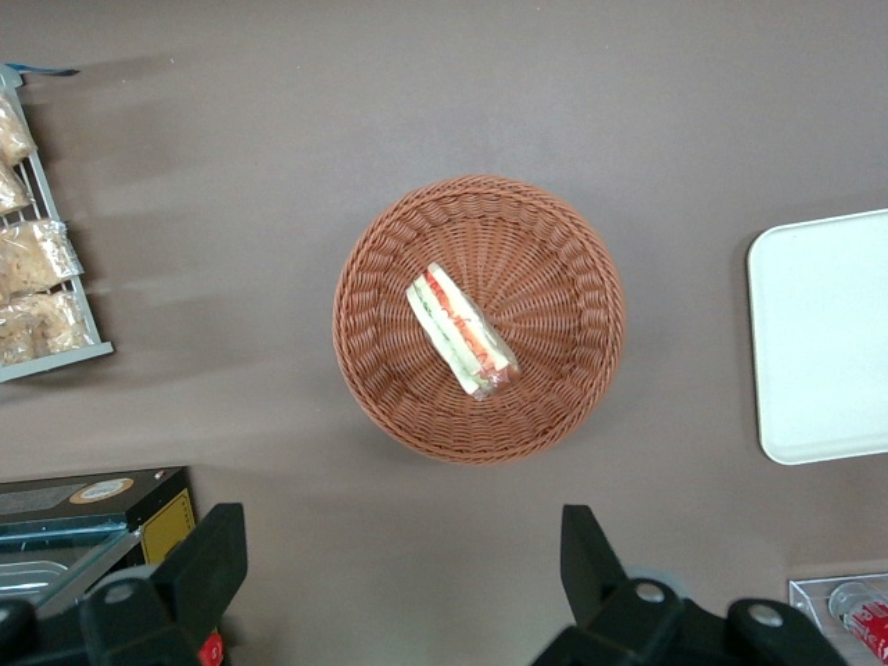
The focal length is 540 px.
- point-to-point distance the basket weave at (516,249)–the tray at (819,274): 32 centimeters.
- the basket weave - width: 29 centimeters.
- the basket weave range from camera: 57 centimeters.
